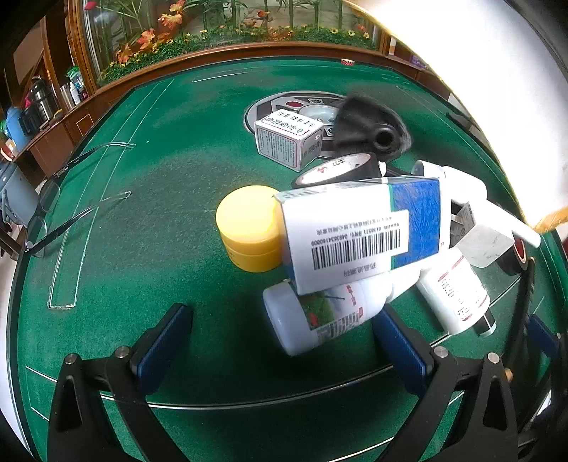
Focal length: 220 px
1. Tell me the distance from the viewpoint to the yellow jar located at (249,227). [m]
0.106 meters
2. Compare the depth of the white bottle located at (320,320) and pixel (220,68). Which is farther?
pixel (220,68)
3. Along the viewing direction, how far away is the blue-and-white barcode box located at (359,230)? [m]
0.073 meters
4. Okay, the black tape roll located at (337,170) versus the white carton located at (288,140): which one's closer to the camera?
the black tape roll
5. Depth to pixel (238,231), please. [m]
0.105 meters
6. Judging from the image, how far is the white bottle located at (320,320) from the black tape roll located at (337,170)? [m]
0.085 meters
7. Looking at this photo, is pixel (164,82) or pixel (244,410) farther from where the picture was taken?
pixel (164,82)
